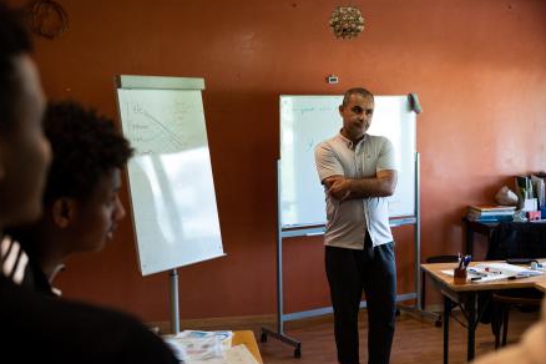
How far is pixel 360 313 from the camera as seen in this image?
190 inches

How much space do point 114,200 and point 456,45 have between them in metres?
4.39

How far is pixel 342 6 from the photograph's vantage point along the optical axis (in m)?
4.57

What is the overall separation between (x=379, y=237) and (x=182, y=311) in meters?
1.87

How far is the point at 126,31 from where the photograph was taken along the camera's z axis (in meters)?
4.21

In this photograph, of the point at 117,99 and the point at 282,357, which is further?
the point at 282,357

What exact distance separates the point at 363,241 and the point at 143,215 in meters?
1.22

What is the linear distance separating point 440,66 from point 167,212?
279 cm

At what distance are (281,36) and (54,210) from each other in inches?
146

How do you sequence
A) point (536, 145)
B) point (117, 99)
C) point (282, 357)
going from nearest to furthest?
point (117, 99) < point (282, 357) < point (536, 145)

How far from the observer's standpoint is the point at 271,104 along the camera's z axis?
178 inches

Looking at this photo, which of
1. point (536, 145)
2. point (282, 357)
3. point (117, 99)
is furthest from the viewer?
point (536, 145)

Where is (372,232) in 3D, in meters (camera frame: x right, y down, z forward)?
(0.55, 0.28, 3.19)

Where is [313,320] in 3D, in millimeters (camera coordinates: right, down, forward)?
(329, 1125, 4673)

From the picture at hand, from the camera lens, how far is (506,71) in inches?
201

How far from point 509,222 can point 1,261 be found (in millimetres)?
4197

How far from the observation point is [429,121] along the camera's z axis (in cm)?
492

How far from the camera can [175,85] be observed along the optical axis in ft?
11.6

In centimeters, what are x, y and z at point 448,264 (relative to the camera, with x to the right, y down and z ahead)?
(102, 48, 330)

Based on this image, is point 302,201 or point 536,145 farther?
point 536,145

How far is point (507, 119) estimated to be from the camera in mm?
5140

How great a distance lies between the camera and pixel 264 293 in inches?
181
